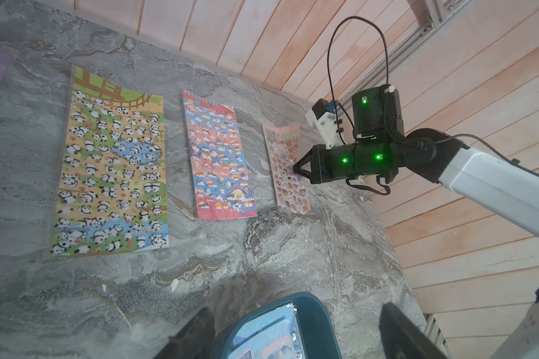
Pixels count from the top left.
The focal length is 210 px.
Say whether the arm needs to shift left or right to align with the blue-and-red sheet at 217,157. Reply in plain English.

I'd say left.

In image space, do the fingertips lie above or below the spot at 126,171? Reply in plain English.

The fingertips appear below the spot at 126,171 in the shot.

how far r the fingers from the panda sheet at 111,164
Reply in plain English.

roughly 28.5 centimetres

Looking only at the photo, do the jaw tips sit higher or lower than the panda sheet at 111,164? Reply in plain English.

The jaw tips are lower in the photo.

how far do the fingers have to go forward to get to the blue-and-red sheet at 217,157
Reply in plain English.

Something like 28.1 centimetres.

